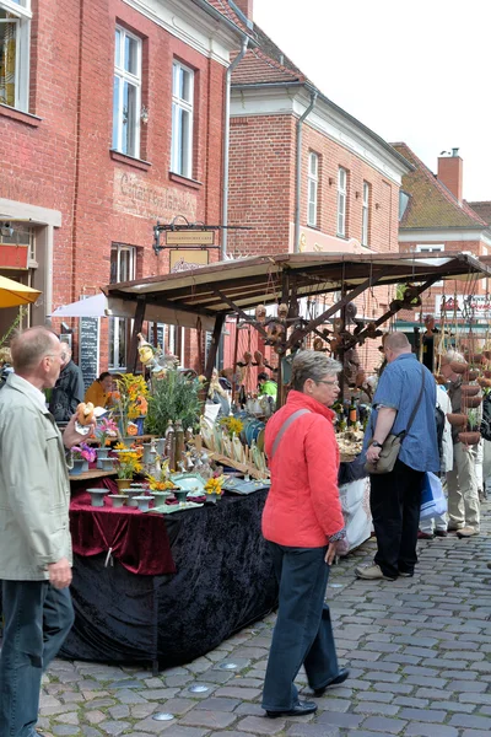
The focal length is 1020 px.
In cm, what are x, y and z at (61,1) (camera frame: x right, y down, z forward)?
(-235, -469, 1309)

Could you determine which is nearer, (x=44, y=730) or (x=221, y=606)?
(x=44, y=730)

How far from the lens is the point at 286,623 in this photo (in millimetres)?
4781

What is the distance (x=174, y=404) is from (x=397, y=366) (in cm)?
179

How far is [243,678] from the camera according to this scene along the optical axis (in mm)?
5445

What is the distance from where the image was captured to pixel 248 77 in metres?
22.6

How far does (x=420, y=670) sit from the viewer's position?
5.62m

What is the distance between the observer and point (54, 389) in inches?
408

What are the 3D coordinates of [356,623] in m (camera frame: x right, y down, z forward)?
(0.72, 1.65, 6.60)

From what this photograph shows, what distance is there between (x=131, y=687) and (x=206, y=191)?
13.2 meters

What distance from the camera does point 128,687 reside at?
17.5ft

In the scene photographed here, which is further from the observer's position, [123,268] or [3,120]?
[123,268]

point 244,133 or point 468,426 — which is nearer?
point 468,426

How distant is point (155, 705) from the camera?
504 cm

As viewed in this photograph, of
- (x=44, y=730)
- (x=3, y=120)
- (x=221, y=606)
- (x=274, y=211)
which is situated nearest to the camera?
(x=44, y=730)

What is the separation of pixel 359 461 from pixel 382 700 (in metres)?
3.90

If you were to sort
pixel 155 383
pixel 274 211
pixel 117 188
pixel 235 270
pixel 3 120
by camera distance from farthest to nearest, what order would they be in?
pixel 274 211 → pixel 117 188 → pixel 3 120 → pixel 235 270 → pixel 155 383

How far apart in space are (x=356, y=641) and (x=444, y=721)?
142 centimetres

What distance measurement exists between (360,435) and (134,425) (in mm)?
3732

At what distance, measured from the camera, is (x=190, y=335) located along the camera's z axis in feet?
56.5

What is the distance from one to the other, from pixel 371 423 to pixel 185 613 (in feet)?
9.31

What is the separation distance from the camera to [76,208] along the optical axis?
13.7 m

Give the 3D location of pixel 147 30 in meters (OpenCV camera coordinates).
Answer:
(-1.47, -5.10, 15.41)
